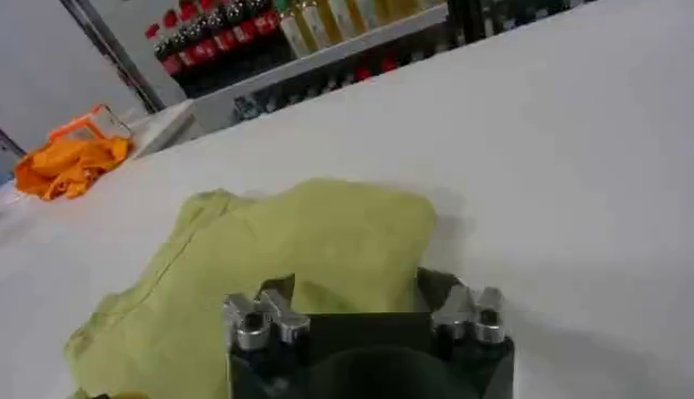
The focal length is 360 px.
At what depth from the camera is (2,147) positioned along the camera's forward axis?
6.286 ft

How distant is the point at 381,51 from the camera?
3.655 ft

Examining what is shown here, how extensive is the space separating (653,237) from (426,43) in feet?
3.485

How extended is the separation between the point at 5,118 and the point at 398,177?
116.00 inches

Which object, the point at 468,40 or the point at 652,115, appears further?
the point at 468,40

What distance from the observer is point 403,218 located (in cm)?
24.7

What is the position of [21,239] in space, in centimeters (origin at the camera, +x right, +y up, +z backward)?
(-58.3, -5.7, -62.8)

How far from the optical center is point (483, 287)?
208 millimetres

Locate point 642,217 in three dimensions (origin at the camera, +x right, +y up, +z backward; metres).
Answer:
(0.166, -0.006, -0.202)

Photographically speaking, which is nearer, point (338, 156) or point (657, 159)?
point (657, 159)

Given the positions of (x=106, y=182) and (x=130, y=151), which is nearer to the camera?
(x=106, y=182)

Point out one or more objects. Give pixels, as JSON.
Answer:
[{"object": "shirt", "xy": [292, 260]}]

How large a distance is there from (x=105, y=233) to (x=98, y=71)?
188.7 cm

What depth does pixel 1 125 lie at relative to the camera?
2.251 m

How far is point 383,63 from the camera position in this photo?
107.1 cm

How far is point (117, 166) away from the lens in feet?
2.382

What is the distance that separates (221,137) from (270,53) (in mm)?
583

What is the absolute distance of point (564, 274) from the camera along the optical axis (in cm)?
19.5
